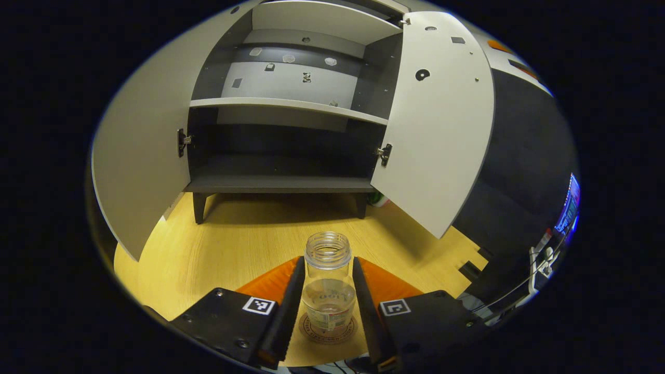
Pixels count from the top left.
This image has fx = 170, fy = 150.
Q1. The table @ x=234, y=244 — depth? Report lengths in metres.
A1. 0.309m

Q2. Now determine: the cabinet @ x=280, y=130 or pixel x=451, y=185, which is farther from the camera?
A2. The cabinet @ x=280, y=130

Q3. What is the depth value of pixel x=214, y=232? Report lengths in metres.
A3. 0.318m

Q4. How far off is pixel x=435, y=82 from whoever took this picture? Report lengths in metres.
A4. 0.217m

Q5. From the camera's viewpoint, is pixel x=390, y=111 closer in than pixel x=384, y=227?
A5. Yes

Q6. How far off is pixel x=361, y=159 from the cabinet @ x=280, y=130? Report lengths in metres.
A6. 0.297m

